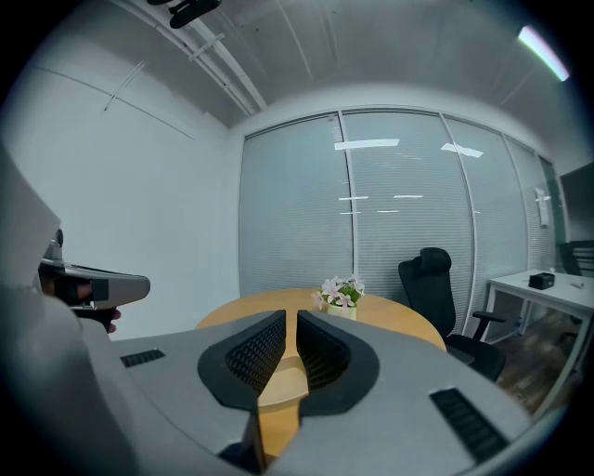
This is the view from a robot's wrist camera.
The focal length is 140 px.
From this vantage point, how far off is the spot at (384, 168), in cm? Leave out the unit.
93.5

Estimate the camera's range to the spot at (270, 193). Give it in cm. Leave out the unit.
121.5

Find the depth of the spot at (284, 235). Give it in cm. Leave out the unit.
116.5

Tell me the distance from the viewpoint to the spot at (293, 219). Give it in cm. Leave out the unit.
114.6

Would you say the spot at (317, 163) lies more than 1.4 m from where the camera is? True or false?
False

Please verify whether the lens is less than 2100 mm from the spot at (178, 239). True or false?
True

